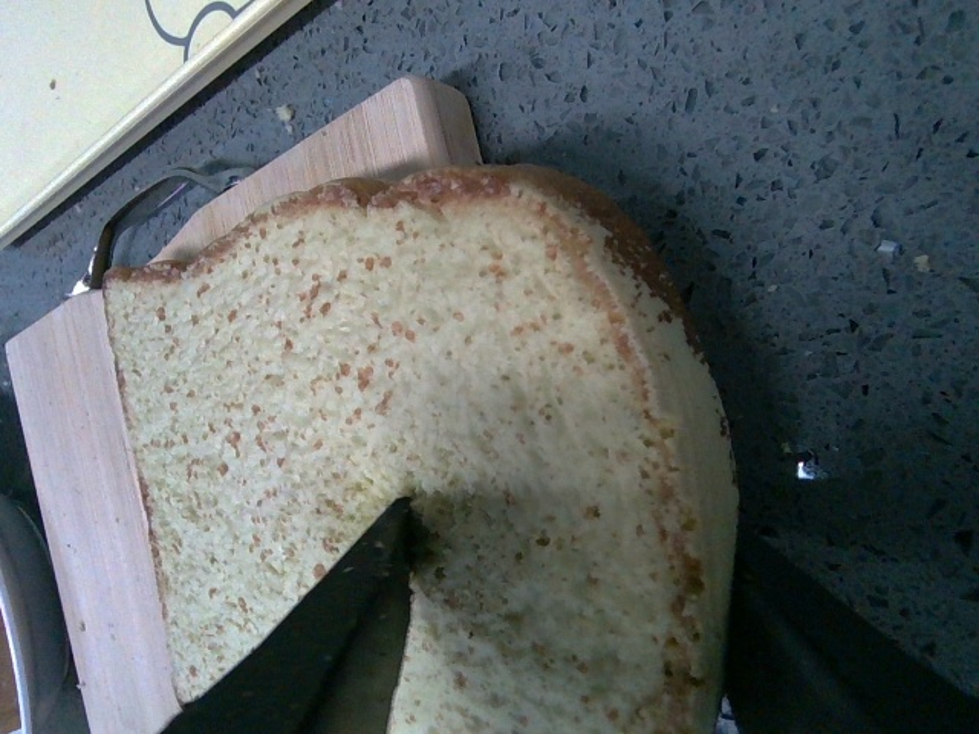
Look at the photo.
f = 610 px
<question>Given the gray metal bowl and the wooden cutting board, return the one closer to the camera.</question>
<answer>The wooden cutting board, by the look of it.</answer>
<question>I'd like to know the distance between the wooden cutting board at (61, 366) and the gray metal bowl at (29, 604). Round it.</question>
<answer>It comes to 11cm.</answer>
